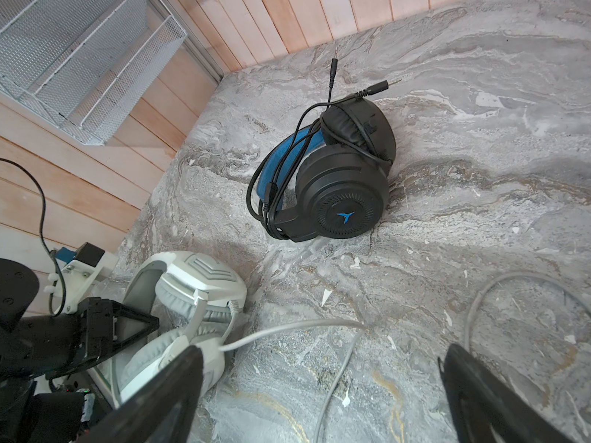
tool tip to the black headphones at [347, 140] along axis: 19.1 centimeters
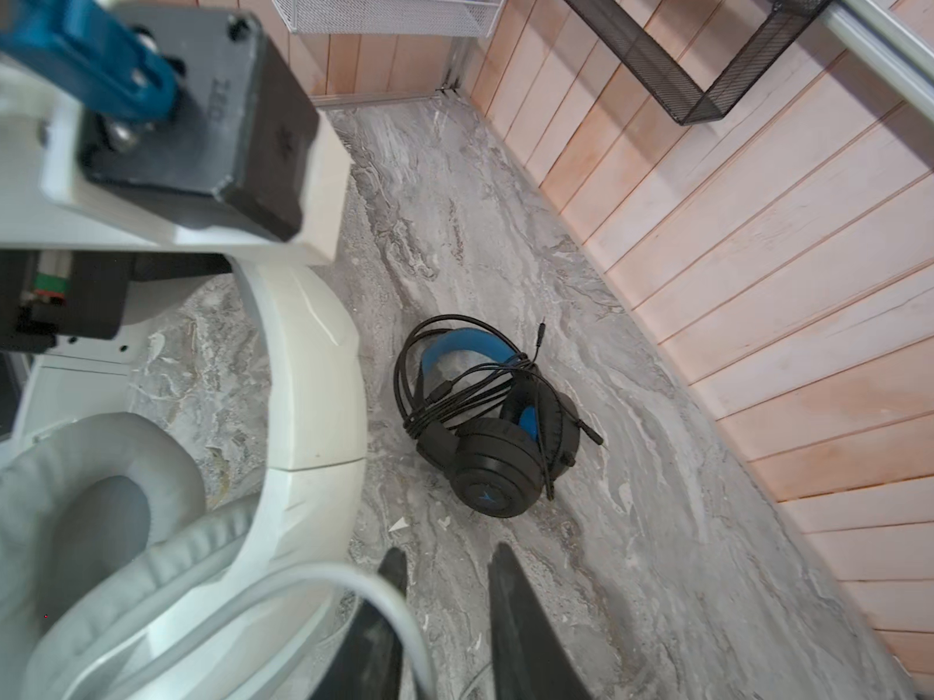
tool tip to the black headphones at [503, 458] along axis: 21.1 centimeters
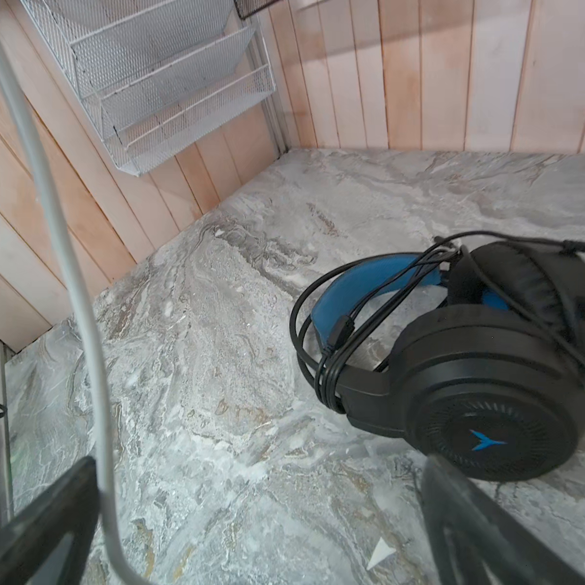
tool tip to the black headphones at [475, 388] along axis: 6.4 centimeters
